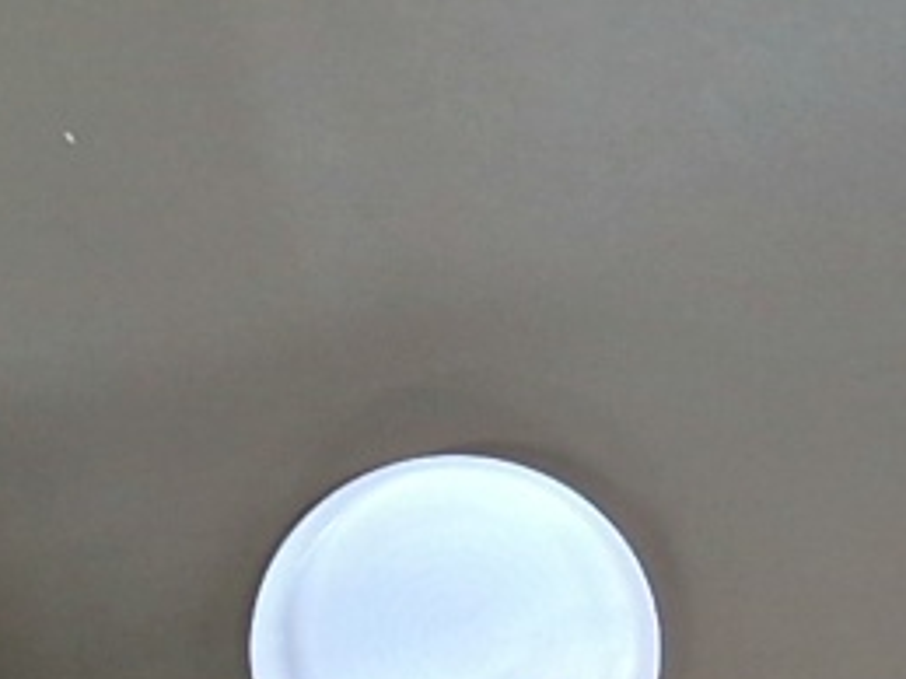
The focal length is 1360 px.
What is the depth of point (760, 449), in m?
0.614
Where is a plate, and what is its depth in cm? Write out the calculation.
Position in the image: (449, 593)
Edge pixels: (253, 649), (659, 649)
Span in pixels = 659 - 253 = 406 px
Real span ≈ 18.4 cm
Depth = focal length * real span / span in pixels = 1360 * 18.4 / 406 = 61.6 cm
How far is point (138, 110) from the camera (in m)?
0.577
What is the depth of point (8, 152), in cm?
57.8
